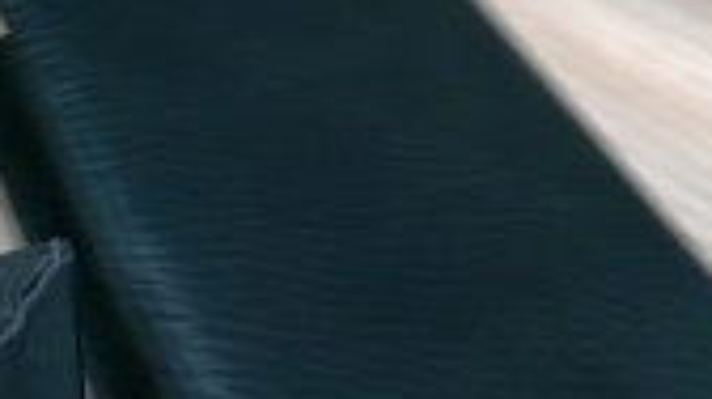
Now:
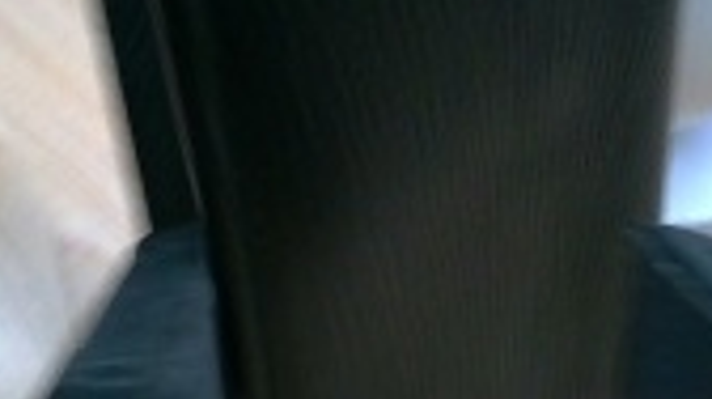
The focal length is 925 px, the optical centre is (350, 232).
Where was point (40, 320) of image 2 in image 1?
hidden
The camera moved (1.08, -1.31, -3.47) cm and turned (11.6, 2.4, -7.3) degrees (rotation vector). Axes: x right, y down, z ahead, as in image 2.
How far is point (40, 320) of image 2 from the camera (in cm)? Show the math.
Match in image 1: hidden, so can't triangulate
Depth: about 20.8 cm
